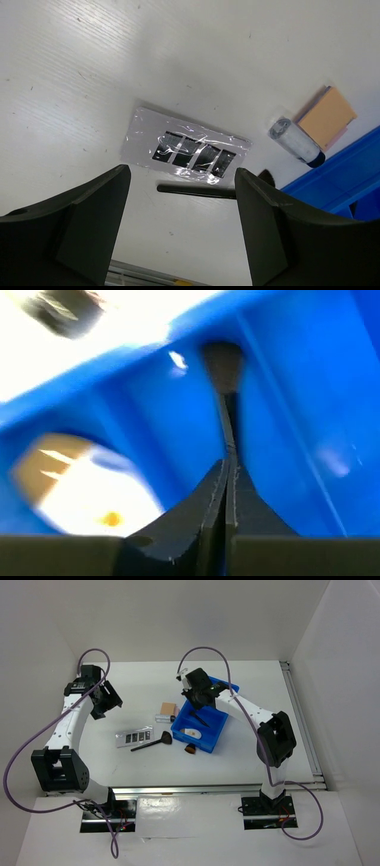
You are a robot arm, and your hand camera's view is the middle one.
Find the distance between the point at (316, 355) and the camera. It's about 25.0 cm away.
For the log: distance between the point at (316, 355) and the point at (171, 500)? approx 13.4 cm
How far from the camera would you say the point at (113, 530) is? It's roughly 25.7 cm from the lens.
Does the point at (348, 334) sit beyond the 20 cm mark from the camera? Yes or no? Yes.
